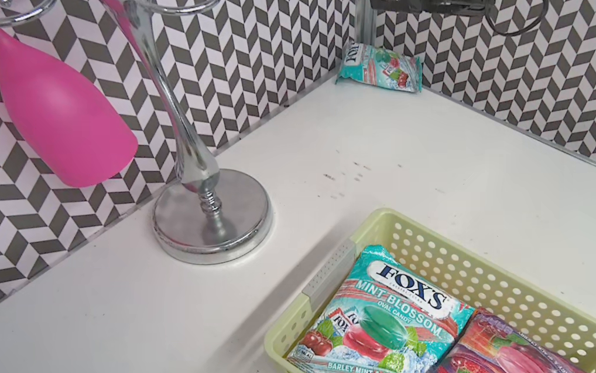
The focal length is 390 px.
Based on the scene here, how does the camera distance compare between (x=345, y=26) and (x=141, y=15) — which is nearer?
(x=141, y=15)

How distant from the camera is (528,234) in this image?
0.503 m

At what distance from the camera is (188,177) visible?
47.7 cm

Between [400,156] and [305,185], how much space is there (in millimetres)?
162

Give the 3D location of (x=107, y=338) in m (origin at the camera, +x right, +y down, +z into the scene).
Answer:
(-0.202, 0.157, 0.444)

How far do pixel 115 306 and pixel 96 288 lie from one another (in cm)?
3.5

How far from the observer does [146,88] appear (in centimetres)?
55.2

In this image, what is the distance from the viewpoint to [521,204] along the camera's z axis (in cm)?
54.3

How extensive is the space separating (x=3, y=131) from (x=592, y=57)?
2.568ft

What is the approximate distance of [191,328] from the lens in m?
0.444

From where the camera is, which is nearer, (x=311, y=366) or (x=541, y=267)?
(x=311, y=366)

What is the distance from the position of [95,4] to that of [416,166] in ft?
1.415

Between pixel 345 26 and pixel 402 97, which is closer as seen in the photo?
pixel 402 97

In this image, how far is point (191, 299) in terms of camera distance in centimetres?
47.1

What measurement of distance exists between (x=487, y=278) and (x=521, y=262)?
0.127 metres

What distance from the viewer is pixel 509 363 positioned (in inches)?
12.24

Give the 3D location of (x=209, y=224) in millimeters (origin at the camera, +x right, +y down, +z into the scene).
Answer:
(-105, 49, 515)

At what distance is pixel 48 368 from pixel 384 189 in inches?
17.62

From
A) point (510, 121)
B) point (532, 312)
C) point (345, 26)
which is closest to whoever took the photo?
point (532, 312)

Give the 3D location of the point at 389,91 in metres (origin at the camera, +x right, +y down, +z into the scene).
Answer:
(0.178, -0.162, 0.759)

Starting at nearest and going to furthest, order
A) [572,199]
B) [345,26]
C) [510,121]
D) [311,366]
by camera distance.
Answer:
[311,366]
[572,199]
[510,121]
[345,26]

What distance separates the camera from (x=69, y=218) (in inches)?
20.83

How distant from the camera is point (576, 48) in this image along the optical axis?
617mm
